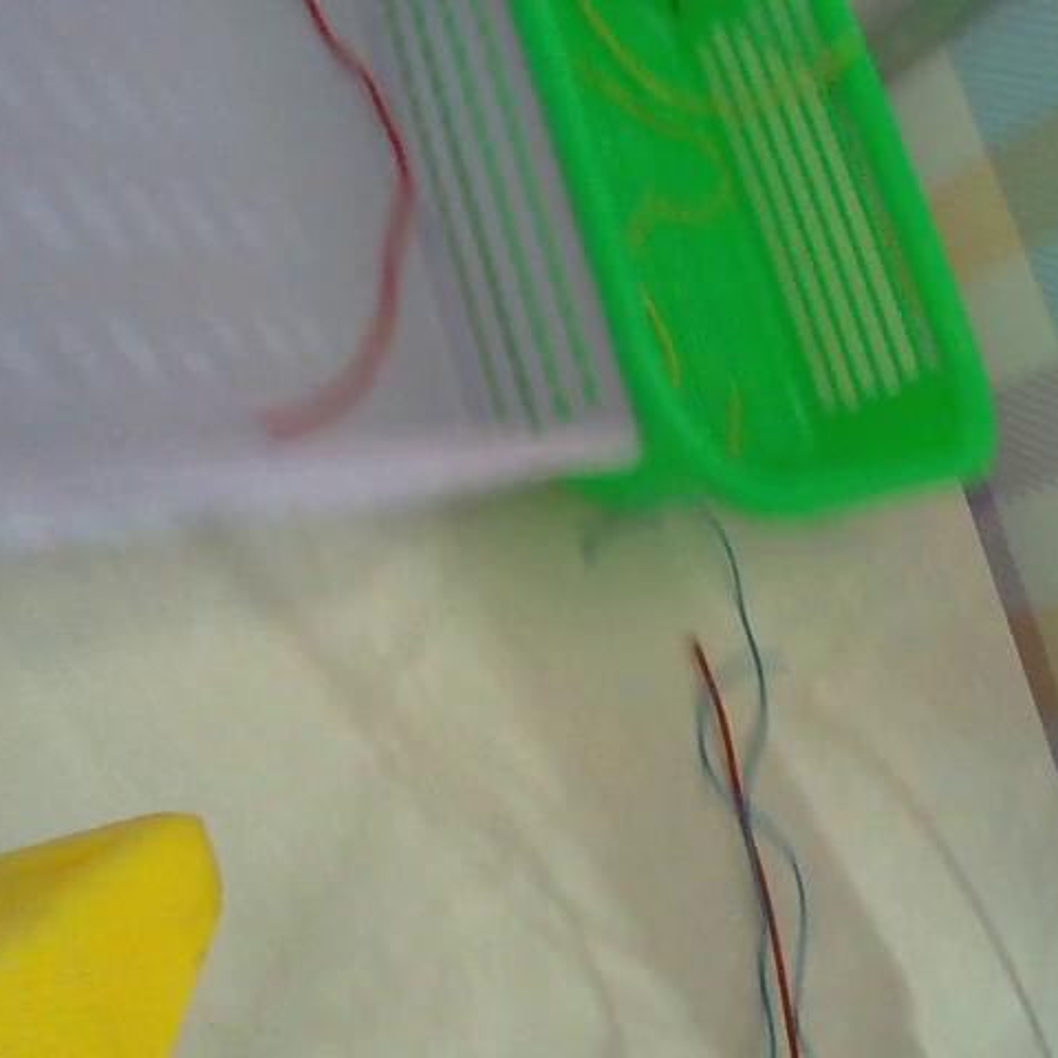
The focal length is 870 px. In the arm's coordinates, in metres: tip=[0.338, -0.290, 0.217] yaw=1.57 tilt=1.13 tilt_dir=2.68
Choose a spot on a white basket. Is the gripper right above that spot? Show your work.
White basket: at (173, 175)
Spot straight below the gripper: (129, 933)
Gap right in the image ≈ -0.047 m (measured parallel to the ground, though from here the point appears right of the landing spot)
Gap up in the image ≈ 0.226 m
Image right, in the arm's axes = (cos(yaw), sin(yaw)) = (cos(1.57), sin(1.57)) = (0.001, 1.000)
Image up, in the arm's axes = (-sin(yaw), cos(yaw)) = (-1.000, 0.001)
Move = gap right · image right + gap up · image up = -0.047 · (0.001, 1.000) + 0.226 · (-1.000, 0.001) = (-0.226, -0.047) m
New position = tip + move = (0.338, -0.290) + (-0.226, -0.047) = (0.112, -0.337) m
Distance to move = √((-0.226)² + (-0.047)²) = 0.231 m
Lined up (within 0.02 m)? 0.231 ≥ 0.02, so no
